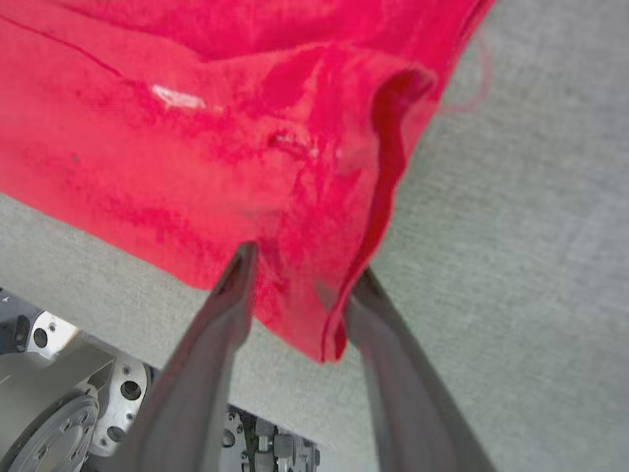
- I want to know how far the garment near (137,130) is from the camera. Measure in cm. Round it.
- around 11 centimeters
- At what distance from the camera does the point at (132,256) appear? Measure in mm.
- around 130 millimeters
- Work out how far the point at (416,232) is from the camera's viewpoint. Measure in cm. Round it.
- around 11 centimeters
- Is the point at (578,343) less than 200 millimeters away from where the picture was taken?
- yes
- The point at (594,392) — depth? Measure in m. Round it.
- around 0.12 meters
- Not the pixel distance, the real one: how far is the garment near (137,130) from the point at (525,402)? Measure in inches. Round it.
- around 7 inches
